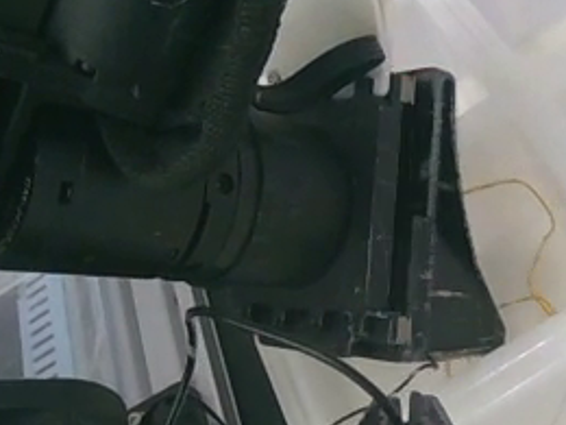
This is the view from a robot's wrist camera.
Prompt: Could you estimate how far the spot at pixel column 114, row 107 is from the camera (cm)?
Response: 19.8

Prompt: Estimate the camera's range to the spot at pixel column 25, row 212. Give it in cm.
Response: 20.5

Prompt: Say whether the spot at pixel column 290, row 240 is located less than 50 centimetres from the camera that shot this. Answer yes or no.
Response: yes

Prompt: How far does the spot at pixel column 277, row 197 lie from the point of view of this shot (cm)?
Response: 24.9

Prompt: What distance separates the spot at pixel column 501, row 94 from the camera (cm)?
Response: 41.7

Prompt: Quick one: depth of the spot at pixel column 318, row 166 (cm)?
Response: 26.1

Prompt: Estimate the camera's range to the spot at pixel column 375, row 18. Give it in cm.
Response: 27.5

